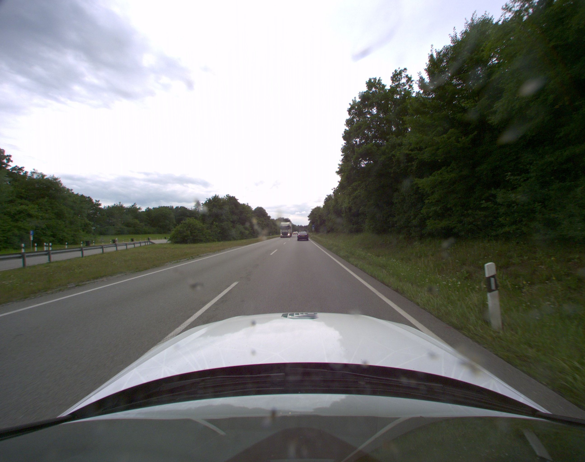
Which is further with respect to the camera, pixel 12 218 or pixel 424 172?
pixel 12 218

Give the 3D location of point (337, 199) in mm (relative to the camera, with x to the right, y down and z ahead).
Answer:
(7054, -5148, 37510)

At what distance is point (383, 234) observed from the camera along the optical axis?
63.6 feet

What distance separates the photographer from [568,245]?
597cm

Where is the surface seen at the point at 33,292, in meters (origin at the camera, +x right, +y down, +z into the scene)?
(-6.69, 1.59, 5.57)

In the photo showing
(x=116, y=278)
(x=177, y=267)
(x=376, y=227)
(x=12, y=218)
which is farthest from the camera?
(x=12, y=218)

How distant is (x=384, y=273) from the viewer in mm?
6952

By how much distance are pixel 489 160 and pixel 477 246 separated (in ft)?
10.8

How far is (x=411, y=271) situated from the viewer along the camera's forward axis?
7492mm

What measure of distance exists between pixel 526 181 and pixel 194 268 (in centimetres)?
1245

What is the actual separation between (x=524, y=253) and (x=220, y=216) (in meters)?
51.1

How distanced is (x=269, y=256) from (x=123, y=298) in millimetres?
8607

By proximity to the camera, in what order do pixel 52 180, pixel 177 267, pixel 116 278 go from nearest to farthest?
pixel 116 278 < pixel 177 267 < pixel 52 180

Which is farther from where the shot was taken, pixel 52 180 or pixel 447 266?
pixel 52 180

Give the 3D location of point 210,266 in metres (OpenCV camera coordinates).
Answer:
(-3.92, 1.64, 9.97)

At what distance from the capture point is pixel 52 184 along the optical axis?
39.4 m

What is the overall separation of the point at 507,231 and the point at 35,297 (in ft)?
47.5

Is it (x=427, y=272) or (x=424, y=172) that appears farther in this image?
(x=424, y=172)

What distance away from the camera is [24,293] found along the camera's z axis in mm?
5585

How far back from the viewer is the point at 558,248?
6.04 metres

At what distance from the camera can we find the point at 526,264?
613 centimetres

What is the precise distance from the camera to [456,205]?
9.51 meters

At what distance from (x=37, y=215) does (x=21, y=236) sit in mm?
4689
